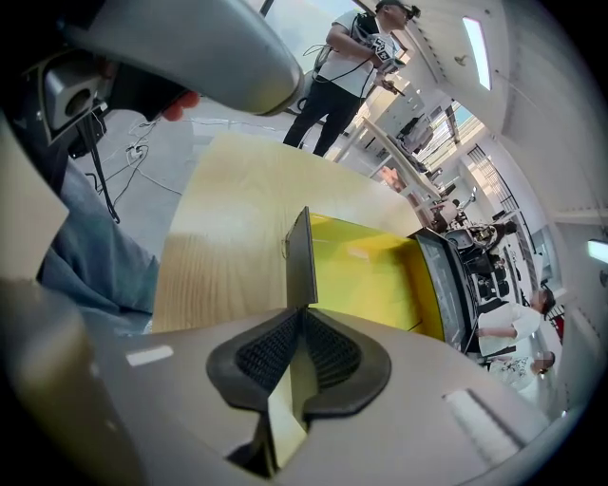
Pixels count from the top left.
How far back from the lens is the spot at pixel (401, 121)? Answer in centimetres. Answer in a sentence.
The spot at pixel (401, 121) is at a depth of 584.6 centimetres.
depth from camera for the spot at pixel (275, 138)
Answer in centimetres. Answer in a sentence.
From where the picture was taken, the spot at pixel (275, 138) is about 414.8 centimetres away.
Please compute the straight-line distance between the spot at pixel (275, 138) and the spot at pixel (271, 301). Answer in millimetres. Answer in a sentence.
The real-world distance between the spot at pixel (275, 138) and the spot at pixel (271, 301) is approximately 5103 millimetres.
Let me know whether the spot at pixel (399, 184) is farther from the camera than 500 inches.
no
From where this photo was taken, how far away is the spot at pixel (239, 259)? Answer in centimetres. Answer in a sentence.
The spot at pixel (239, 259) lies at roughly 52.5 centimetres from the camera.
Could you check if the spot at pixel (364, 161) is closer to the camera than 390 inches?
yes
